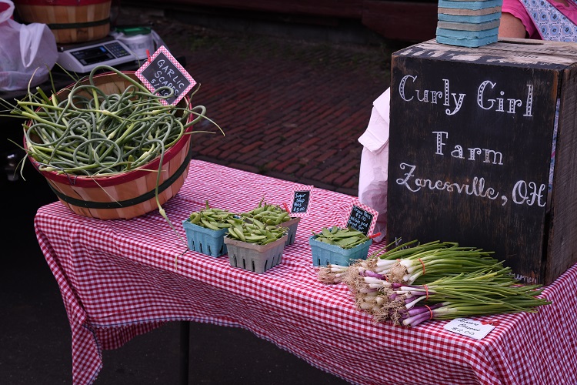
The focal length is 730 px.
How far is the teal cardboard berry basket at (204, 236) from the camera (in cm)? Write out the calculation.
Edges: (182, 223), (226, 234)
True size ≈ 15.4 cm
Size in pixels = √((226 - 182)² + (234 - 223)²) = 45 px
Depth = focal length × true size / size in pixels = 730 × 15.4 / 45 = 249.8 cm
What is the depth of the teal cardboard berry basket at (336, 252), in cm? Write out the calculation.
Edges: (309, 244), (369, 248)
True size ≈ 19.0 cm
Size in pixels = √((369 - 309)² + (248 - 244)²) = 60 px
Depth = focal length × true size / size in pixels = 730 × 19.0 / 60 = 231.2 cm
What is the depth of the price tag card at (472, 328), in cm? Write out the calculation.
Edges: (443, 328), (495, 327)
True size ≈ 14.1 cm
Size in pixels = √((495 - 443)² + (328 - 327)²) = 52 px
Depth = focal length × true size / size in pixels = 730 × 14.1 / 52 = 197.9 cm
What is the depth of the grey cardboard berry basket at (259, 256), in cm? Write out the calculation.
Edges: (224, 242), (286, 240)
True size ≈ 20.3 cm
Size in pixels = √((286 - 224)² + (242 - 240)²) = 62 px
Depth = focal length × true size / size in pixels = 730 × 20.3 / 62 = 239.0 cm
